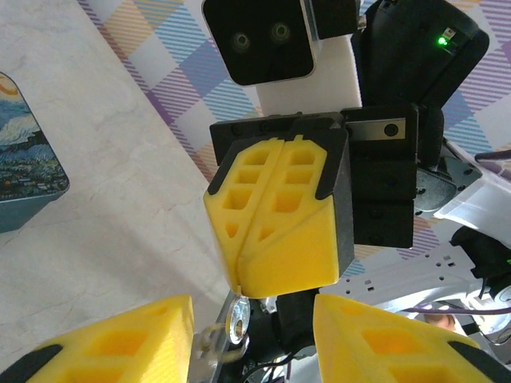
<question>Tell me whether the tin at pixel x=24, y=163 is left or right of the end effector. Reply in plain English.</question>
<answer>Compared with the jaws, the tin at pixel x=24, y=163 is off to the left.</answer>
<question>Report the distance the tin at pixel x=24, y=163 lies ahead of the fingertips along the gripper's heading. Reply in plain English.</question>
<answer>The approach depth from the fingertips to the tin at pixel x=24, y=163 is about 169mm.</answer>
